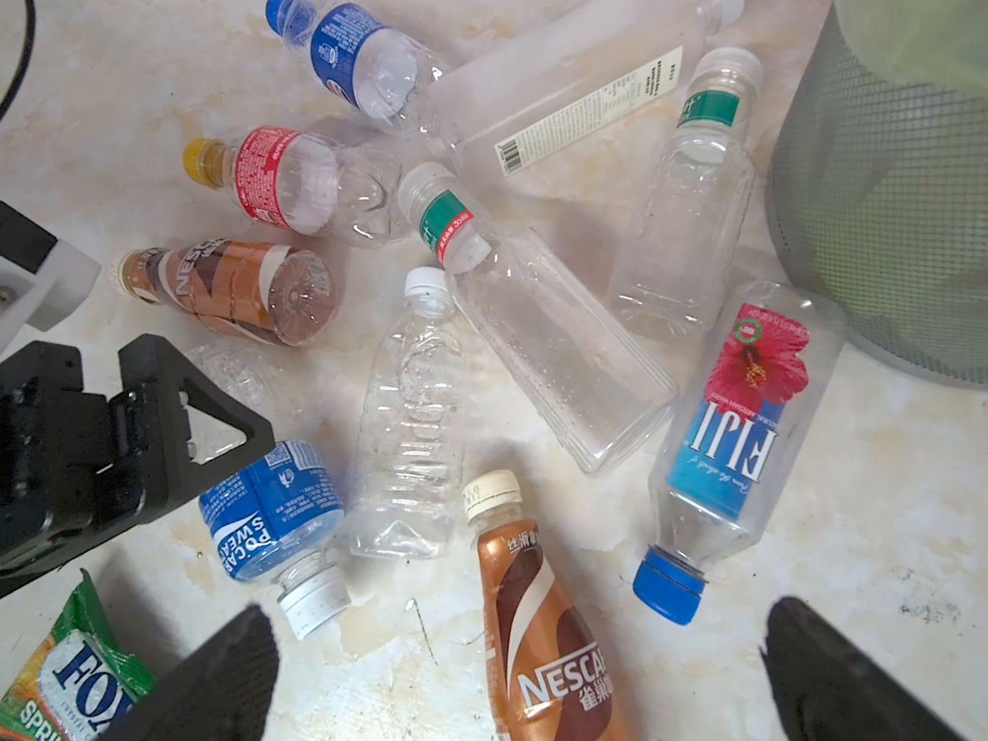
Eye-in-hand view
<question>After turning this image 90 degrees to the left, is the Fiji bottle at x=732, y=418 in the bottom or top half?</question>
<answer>top</answer>
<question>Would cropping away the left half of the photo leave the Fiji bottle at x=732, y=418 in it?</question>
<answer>yes</answer>
